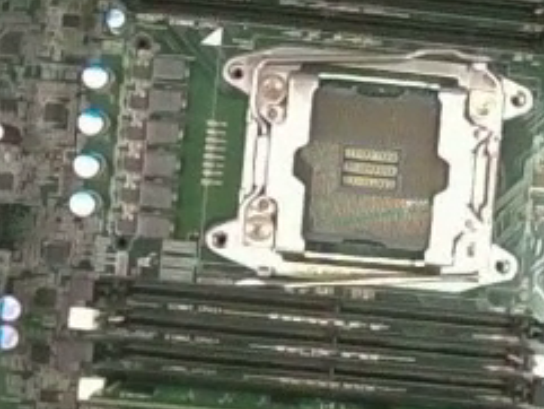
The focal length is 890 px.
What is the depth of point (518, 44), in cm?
30.0
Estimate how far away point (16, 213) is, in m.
0.30
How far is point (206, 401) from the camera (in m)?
0.30
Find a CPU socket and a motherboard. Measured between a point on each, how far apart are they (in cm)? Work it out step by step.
CPU socket: pixel (371, 150), depth ≈ 30.0 cm
Motherboard: pixel (276, 195), depth ≈ 29.5 cm
Gap across the image ≈ 3.5 cm
Depth gap = 30.0 − 29.5 = 0.5 cm
Total distance = √(gap across the image² + depth gap²) = √(3.5² + 0.5²) = 3.5 cm
